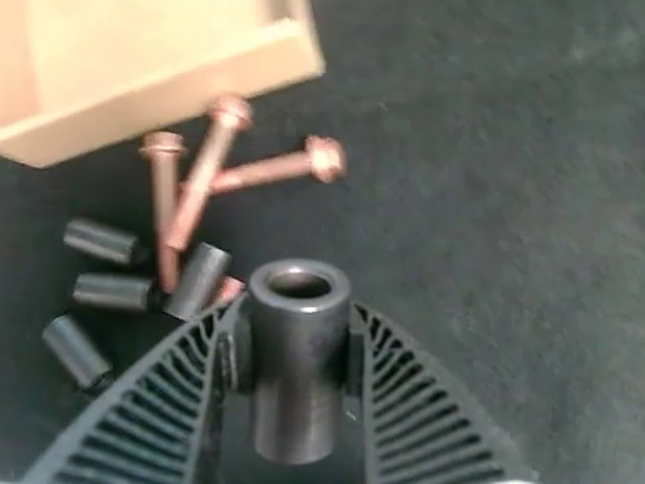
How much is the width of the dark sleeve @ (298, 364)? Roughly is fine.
I'd put it at 2 centimeters.
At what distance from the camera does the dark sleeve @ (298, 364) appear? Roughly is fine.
It's about 13 centimeters away.
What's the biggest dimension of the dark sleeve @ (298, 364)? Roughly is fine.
About 4 centimeters.
